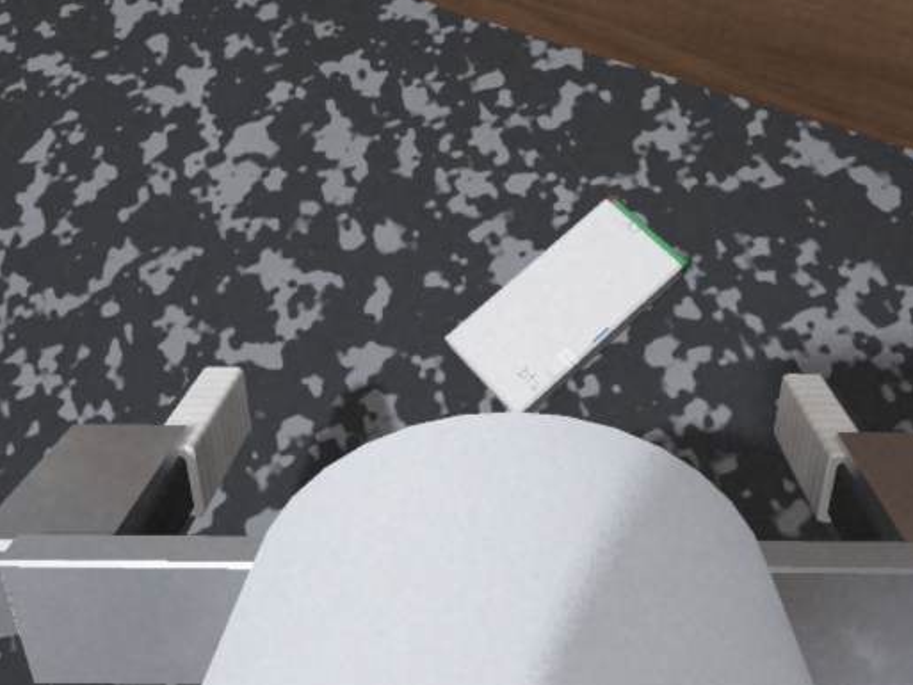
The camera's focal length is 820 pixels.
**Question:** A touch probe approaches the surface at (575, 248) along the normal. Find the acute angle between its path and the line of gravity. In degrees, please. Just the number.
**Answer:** 0

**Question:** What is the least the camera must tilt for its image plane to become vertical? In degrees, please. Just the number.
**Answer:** 68

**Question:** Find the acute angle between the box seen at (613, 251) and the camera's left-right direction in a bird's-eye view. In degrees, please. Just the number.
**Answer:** 40

